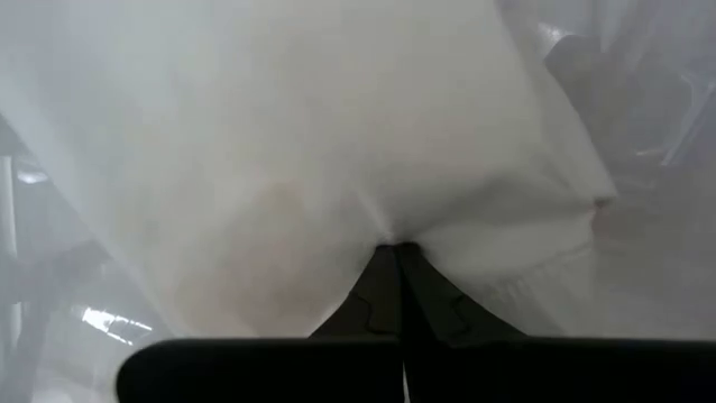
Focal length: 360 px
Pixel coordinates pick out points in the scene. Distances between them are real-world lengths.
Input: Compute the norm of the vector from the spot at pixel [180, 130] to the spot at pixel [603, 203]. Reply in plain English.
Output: About 5.2 inches apart.
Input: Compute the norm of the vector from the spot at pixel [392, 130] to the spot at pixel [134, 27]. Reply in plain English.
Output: About 3.3 inches apart.
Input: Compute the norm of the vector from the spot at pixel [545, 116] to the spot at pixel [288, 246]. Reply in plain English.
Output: About 3.4 inches apart.
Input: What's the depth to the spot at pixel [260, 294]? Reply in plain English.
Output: The spot at pixel [260, 294] sits about 4.9 inches away.
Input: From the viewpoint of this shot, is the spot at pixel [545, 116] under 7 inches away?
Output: Yes.
